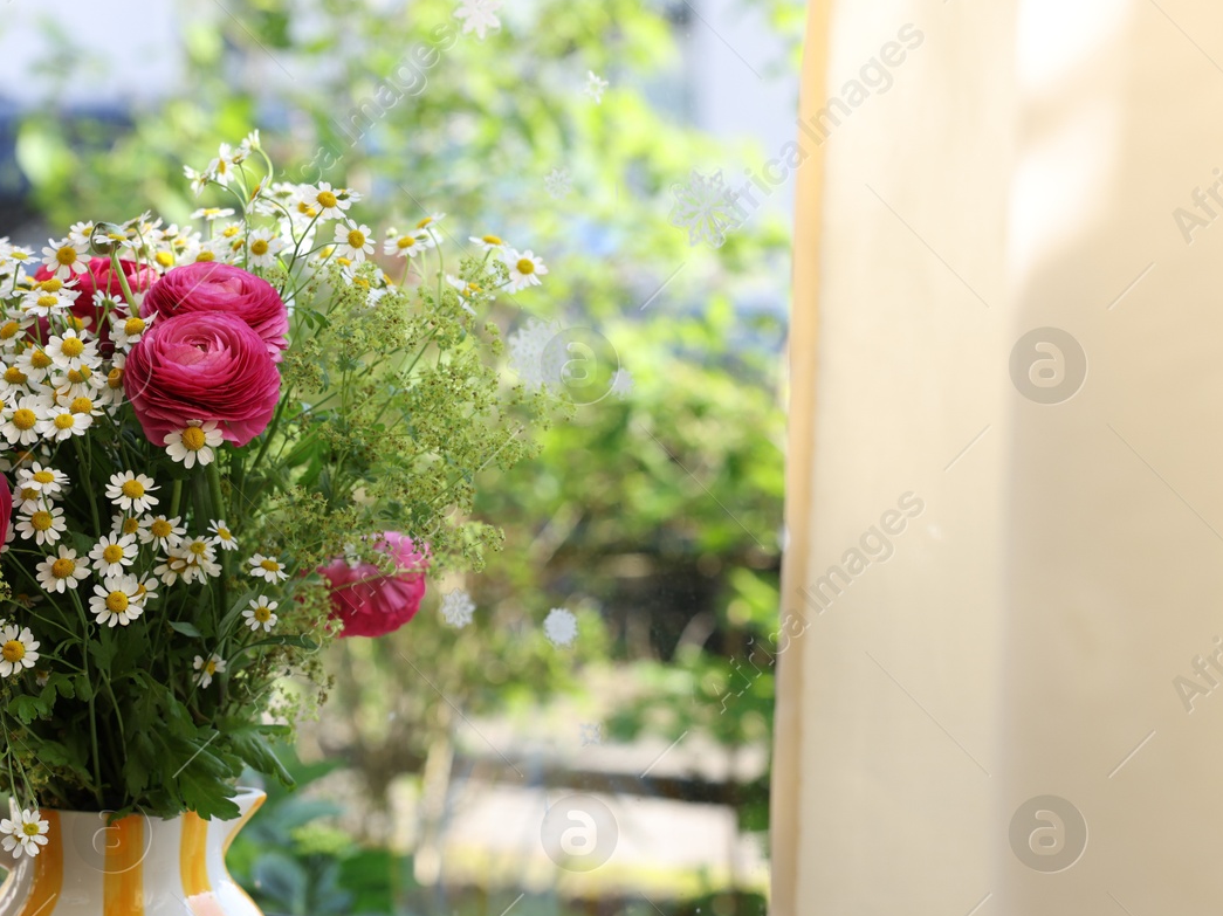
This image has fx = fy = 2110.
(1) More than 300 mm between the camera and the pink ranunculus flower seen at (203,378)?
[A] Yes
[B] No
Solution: A
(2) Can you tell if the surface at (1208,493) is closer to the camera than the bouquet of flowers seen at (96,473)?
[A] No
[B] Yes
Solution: B
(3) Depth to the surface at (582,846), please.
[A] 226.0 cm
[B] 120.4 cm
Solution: B
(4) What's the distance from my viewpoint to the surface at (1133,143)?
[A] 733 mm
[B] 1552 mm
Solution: A
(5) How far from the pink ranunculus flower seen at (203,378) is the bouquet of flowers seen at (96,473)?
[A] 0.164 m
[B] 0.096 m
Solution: B
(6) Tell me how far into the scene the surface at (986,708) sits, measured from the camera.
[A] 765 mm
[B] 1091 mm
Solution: A
